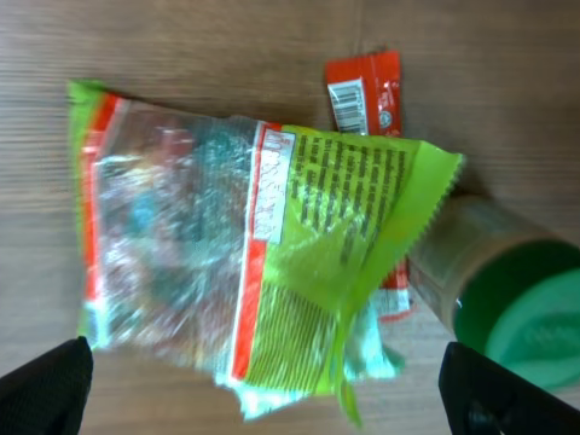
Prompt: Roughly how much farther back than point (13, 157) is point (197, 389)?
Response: 7.6 cm

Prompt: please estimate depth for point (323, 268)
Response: 16.3 cm

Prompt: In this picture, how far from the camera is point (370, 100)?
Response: 19.3 cm

